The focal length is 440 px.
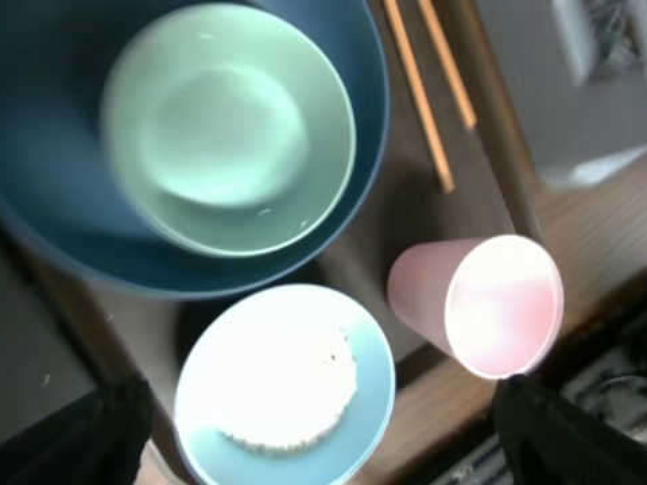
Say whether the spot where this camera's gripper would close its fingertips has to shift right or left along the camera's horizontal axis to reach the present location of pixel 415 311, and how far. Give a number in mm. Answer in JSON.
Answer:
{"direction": "right", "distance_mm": 55}

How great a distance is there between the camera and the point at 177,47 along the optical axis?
0.222 metres

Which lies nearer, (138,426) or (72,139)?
(138,426)

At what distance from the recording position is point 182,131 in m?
0.244

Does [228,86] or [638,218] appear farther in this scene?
[638,218]

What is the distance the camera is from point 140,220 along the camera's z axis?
232 millimetres

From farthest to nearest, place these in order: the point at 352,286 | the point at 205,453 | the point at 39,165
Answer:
the point at 352,286 → the point at 205,453 → the point at 39,165

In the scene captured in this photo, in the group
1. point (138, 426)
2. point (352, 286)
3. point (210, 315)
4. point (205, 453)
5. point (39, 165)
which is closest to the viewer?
point (138, 426)

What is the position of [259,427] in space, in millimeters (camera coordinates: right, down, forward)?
(-39, 112, 263)

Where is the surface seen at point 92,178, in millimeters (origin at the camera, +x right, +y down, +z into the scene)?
(-119, -33, 224)

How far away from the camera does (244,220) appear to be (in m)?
0.244

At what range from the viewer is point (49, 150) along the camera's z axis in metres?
0.213

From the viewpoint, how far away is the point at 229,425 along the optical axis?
25.5 centimetres

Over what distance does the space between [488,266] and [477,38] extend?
0.165 meters

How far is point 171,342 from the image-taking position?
24.8 centimetres

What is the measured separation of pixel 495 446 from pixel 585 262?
0.550ft

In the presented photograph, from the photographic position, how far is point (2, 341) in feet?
0.724

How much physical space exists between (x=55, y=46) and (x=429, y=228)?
0.795 feet

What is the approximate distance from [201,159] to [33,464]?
205 mm

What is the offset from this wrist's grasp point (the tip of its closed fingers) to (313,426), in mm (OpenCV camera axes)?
(-5, 81, 178)

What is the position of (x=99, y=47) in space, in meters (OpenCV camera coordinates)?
(-0.117, -0.102, 0.227)

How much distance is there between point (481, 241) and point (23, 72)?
0.787ft

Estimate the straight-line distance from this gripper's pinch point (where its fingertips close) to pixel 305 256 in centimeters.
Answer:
13.3

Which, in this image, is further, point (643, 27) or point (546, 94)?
point (546, 94)

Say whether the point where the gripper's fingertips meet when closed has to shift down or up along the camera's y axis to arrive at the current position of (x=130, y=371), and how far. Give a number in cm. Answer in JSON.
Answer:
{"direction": "down", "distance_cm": 3.7}

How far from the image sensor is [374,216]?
0.289 m

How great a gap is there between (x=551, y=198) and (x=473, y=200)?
77 millimetres
